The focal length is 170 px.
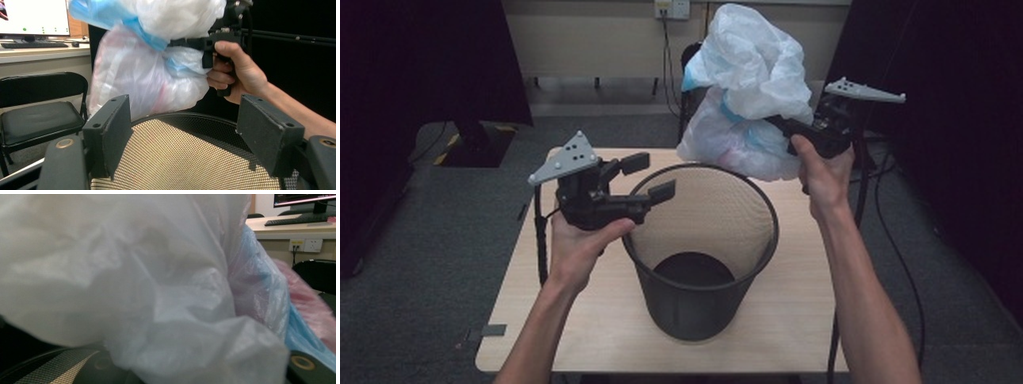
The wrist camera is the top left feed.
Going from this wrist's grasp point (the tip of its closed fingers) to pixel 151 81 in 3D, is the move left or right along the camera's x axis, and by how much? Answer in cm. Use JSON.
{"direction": "left", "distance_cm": 3.3}

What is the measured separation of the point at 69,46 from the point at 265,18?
65.50 inches

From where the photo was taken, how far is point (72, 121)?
1.083 meters

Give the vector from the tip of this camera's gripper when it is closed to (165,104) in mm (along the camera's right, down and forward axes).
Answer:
(-14, 7, 148)

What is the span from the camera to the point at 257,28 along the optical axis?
1.081 m

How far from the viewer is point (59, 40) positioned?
174.2 cm

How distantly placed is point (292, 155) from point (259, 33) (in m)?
1.210

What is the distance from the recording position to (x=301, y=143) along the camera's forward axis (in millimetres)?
68

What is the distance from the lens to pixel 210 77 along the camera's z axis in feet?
0.950

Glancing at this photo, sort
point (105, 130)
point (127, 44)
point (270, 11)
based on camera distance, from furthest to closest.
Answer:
point (270, 11) > point (127, 44) > point (105, 130)

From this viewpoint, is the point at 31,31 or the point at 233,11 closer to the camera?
the point at 233,11

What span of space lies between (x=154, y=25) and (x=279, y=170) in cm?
19.9

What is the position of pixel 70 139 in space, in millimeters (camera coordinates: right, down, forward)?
(-39, 18, 68)

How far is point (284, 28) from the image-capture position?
3.348 feet

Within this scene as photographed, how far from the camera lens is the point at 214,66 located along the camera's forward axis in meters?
0.278

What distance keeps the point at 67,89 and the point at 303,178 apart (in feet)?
3.590

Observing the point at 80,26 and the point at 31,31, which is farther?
the point at 80,26

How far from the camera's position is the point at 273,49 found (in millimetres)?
1068

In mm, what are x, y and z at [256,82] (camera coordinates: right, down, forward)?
(134, -20, 260)

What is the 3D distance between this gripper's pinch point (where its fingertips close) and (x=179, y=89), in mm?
153

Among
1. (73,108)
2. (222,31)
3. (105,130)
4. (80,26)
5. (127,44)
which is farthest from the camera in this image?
(80,26)

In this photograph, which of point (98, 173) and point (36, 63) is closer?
point (98, 173)

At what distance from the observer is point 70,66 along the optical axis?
1.619 m

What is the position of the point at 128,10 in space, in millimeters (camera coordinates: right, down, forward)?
(-51, -109, 221)

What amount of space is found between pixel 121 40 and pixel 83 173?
0.199 m

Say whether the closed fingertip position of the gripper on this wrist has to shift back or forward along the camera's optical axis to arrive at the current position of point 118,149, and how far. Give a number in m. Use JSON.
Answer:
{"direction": "back", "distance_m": 0.028}

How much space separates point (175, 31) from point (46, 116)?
1196mm
